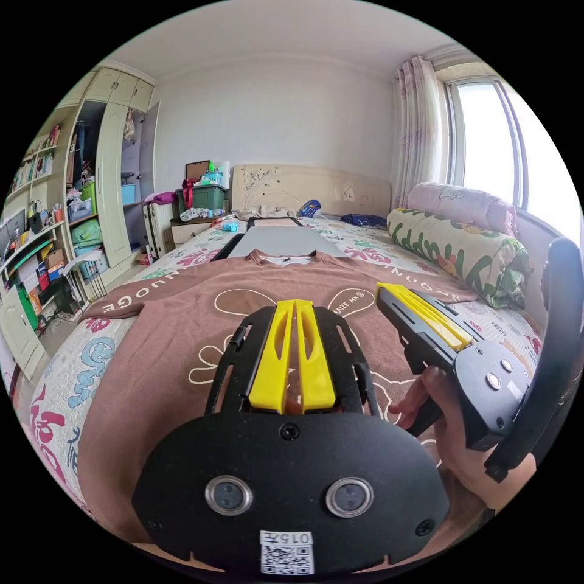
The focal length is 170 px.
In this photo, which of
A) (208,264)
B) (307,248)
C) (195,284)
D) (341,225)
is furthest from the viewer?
(341,225)

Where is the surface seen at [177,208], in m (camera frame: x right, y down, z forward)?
(-1.617, -1.235, 1.850)

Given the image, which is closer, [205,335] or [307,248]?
[205,335]

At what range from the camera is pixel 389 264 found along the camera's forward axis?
0.715 m

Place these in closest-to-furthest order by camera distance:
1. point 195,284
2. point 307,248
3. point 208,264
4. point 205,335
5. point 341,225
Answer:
point 205,335
point 195,284
point 208,264
point 307,248
point 341,225

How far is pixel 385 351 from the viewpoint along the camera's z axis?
27.6 cm

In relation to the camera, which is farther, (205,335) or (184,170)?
(184,170)

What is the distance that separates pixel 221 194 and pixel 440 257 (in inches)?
96.08

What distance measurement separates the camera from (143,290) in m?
0.435

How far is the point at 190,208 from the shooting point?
1756mm

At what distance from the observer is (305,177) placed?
2008 millimetres

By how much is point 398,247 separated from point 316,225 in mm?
767

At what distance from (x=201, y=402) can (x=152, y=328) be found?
21.8 centimetres

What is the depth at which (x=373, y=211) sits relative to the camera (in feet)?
7.228

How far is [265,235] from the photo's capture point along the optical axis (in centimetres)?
104.1

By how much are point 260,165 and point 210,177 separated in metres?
0.689

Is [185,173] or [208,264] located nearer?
[208,264]

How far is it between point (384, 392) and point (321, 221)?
6.315 ft

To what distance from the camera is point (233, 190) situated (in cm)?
198.9

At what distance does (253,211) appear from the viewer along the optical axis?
5.709 ft

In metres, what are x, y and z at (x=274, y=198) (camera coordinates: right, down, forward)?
(-0.266, -1.341, 2.073)

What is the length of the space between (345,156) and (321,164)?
1.301 feet

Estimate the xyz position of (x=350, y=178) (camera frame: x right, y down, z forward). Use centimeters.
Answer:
(82.2, -171.3, 203.3)
